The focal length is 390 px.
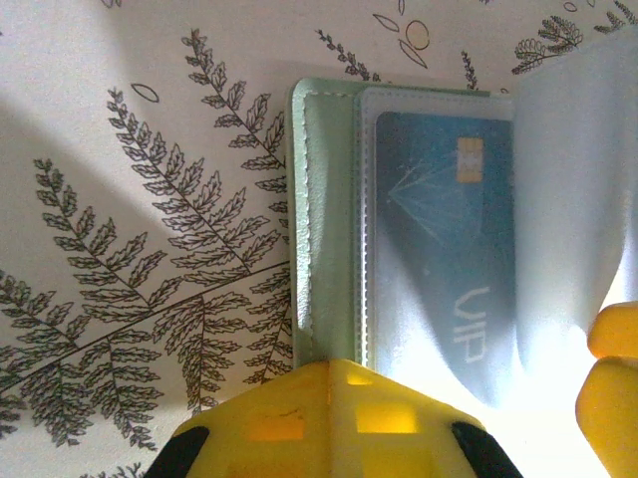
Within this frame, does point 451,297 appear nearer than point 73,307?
No

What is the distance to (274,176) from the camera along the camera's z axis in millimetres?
87

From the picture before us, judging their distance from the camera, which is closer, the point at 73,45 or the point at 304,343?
the point at 73,45

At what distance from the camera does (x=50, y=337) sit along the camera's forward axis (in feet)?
0.238

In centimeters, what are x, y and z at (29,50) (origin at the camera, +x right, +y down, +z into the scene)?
(-5.1, -3.3, 6.7)

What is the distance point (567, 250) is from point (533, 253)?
1.4 centimetres

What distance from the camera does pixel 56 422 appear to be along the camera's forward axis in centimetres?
7.4

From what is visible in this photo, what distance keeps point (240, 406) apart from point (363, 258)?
4.1 cm

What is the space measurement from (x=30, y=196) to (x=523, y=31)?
0.437 feet

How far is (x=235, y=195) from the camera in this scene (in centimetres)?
8.4

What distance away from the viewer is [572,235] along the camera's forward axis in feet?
0.388

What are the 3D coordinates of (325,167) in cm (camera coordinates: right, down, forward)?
(0.1, -1.6, 8.6)

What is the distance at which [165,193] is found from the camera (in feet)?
0.258

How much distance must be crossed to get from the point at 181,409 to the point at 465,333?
0.237 feet

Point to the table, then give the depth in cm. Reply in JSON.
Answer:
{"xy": [150, 149], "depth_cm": 7.6}

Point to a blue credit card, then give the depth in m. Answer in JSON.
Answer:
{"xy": [444, 249], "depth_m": 0.096}

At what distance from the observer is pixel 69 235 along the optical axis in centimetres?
7.2

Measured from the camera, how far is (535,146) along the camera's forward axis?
110mm

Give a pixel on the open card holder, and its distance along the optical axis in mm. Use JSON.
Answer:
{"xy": [324, 219], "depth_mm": 87}
